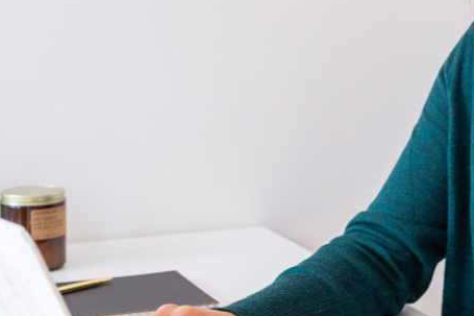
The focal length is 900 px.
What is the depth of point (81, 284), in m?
1.133
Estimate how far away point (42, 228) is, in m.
1.202
